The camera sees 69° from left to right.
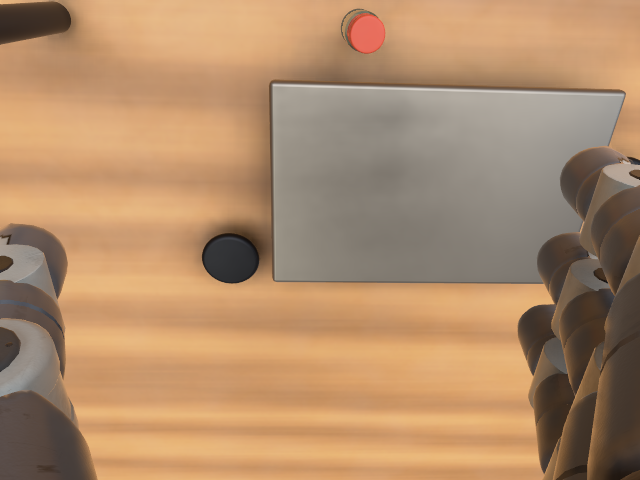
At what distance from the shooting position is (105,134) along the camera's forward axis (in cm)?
29.5

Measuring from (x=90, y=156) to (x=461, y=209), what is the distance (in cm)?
23.9

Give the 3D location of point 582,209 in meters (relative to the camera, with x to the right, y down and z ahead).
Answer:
(0.075, -0.009, 0.133)

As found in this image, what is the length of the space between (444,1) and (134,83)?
0.188 m

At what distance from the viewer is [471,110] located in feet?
0.855

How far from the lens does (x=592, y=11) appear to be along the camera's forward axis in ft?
0.892

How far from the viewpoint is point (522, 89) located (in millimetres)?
257

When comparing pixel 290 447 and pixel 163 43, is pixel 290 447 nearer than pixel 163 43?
No

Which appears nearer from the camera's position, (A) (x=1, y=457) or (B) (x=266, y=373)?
(A) (x=1, y=457)

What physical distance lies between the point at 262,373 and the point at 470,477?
253mm

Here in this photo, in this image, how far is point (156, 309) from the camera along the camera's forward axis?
361mm

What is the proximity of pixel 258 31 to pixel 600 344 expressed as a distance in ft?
0.788

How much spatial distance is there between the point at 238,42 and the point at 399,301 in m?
0.219

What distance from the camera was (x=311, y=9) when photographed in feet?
0.872

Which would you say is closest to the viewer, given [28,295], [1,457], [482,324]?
[1,457]

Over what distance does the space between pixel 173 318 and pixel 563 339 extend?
302 mm

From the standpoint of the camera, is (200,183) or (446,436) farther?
(446,436)

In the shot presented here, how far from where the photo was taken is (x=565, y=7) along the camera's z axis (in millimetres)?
270

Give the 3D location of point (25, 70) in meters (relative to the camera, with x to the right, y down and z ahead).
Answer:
(-0.174, -0.100, 0.275)

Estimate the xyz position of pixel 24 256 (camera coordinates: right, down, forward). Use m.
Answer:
(-0.082, 0.005, 0.130)

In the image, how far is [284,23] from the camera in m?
0.269

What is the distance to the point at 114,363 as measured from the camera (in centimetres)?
38.5

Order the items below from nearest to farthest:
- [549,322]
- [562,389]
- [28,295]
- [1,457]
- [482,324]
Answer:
[1,457], [28,295], [562,389], [549,322], [482,324]
